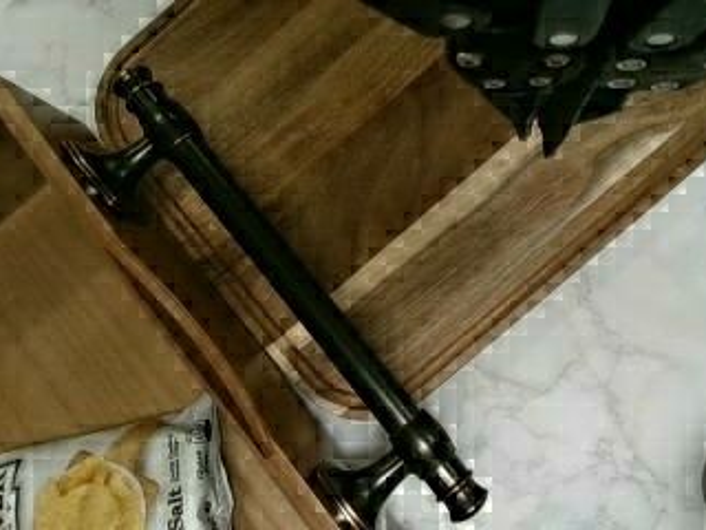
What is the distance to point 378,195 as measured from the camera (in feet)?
1.47

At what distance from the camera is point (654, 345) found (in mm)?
423

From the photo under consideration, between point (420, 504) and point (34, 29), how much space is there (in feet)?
1.39

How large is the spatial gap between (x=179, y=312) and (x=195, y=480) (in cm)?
9.5

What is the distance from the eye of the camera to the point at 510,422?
43.2 cm

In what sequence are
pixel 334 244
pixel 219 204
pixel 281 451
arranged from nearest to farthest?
1. pixel 281 451
2. pixel 219 204
3. pixel 334 244

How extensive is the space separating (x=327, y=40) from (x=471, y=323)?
8.37 inches

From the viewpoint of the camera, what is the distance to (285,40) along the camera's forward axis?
46.7cm

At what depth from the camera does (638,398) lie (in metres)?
0.42

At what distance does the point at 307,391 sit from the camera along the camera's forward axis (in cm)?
44.0

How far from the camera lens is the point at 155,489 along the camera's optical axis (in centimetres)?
38.9

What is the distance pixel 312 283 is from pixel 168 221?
0.449ft

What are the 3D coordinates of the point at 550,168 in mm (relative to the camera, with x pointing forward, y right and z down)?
(432, 128, -62)

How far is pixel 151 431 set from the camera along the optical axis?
1.330 feet

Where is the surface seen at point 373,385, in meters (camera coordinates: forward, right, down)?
(0.364, 0.011, 0.064)

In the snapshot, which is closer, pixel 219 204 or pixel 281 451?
pixel 281 451

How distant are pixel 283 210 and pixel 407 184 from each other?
8.4 centimetres

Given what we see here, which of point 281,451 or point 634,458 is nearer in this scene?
point 281,451

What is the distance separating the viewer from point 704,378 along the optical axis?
417mm

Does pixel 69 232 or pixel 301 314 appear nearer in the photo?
pixel 301 314

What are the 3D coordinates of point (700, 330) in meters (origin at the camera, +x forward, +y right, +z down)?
(0.420, 0.221, 0.042)

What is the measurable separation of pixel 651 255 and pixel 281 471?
26.7cm

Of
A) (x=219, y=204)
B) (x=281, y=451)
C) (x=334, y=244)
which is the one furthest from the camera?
(x=334, y=244)
